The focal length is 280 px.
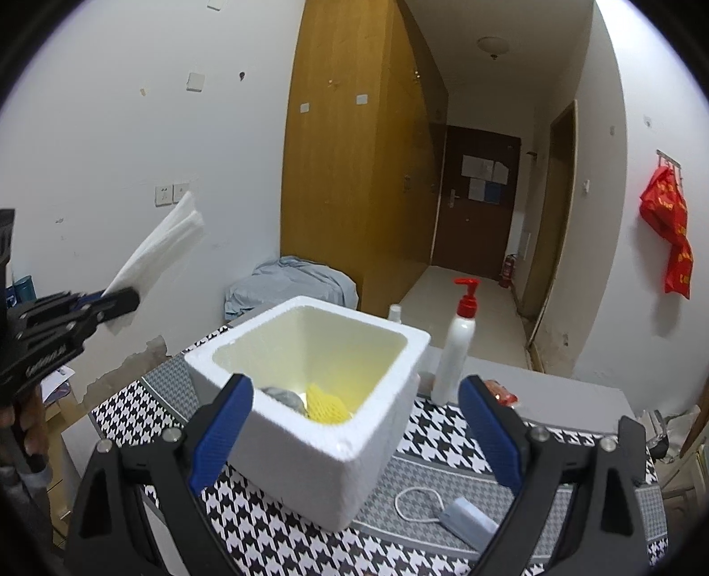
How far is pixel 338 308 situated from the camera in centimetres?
32.4

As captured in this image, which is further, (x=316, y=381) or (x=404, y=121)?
(x=404, y=121)

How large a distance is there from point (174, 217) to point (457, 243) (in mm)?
3879

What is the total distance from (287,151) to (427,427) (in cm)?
163.8

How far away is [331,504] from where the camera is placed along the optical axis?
163mm

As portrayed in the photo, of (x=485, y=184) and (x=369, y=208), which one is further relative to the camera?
(x=485, y=184)

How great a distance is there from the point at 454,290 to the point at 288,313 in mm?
2986

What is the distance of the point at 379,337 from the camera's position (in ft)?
0.95

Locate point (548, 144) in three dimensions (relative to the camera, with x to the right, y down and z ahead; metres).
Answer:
(1.967, -1.492, 1.981)

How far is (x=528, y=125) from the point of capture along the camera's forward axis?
2664 mm

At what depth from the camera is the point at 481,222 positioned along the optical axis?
341.9 cm

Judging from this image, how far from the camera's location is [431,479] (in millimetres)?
264

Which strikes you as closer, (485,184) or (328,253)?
(328,253)

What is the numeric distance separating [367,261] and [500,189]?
2.75 meters

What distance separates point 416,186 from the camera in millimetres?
2286

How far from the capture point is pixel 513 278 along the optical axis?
3223mm

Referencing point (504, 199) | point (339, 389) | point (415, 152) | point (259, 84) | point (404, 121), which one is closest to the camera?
point (339, 389)

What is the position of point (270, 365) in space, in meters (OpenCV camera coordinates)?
(-0.097, 0.089, 0.297)

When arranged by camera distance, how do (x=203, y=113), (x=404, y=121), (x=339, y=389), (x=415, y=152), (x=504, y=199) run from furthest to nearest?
(x=504, y=199), (x=415, y=152), (x=404, y=121), (x=203, y=113), (x=339, y=389)

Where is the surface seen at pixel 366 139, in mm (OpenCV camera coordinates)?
(64, -781, 1291)

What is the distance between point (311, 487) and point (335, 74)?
5.693 feet

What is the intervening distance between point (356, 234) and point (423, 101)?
152.1 cm

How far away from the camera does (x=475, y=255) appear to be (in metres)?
3.60
